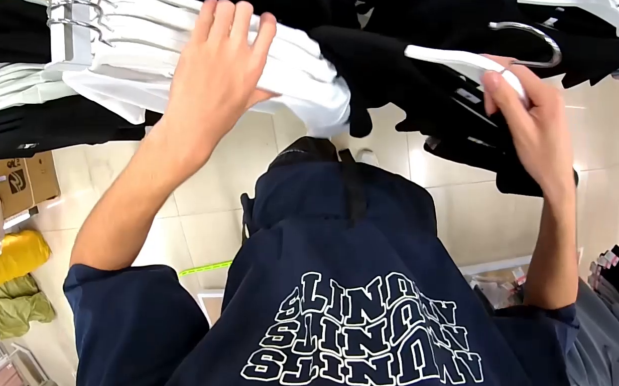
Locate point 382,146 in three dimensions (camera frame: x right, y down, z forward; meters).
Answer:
(0.336, -0.214, 1.384)

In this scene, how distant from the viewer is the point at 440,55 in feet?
0.797

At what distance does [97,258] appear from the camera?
0.254 metres

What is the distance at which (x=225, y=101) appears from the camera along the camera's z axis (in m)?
0.247

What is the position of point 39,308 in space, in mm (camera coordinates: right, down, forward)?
(-2646, 1119, 2014)

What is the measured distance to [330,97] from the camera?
0.355 m

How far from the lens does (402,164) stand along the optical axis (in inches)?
54.68

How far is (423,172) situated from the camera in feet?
4.598

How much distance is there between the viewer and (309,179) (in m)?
0.480

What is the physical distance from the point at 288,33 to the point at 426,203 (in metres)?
0.386

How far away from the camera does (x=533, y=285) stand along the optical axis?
12.22 inches

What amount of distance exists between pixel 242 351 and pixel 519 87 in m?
0.323

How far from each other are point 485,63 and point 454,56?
32mm

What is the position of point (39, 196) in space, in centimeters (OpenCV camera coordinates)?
(-176.6, 0.0, 145.6)

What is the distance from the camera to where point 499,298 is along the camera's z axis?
4.850ft
